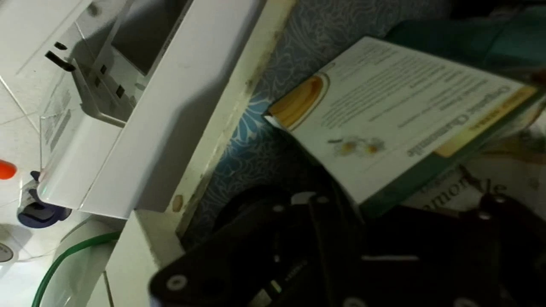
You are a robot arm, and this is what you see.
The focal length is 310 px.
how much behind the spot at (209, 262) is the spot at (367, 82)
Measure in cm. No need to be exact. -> approx. 8 cm
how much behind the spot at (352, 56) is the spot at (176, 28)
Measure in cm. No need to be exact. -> approx. 5 cm
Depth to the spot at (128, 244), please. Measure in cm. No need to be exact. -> approx. 19 cm
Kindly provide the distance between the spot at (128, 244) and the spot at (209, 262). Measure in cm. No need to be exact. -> approx. 12 cm
